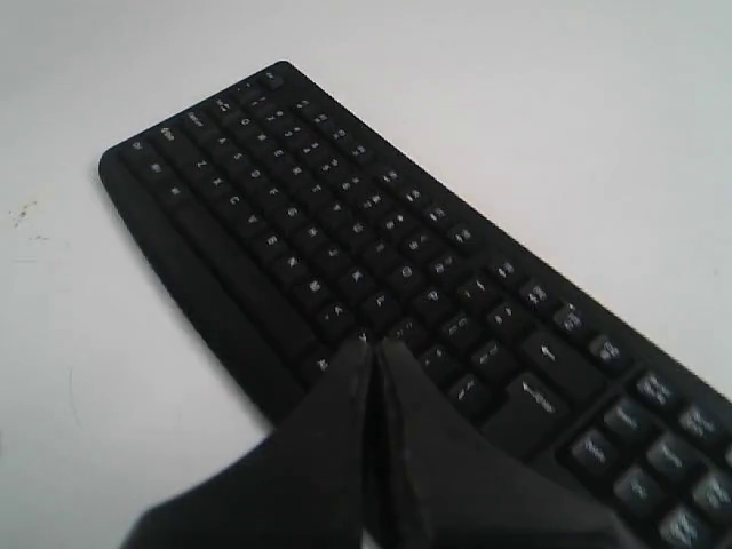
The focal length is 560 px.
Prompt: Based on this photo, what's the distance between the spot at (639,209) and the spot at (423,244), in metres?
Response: 0.127 metres.

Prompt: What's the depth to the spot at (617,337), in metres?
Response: 0.242 metres.

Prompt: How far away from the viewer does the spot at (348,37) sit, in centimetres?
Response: 42.4 centimetres.

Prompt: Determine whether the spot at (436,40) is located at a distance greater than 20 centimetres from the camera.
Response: Yes.

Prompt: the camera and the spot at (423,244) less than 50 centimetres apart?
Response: Yes.

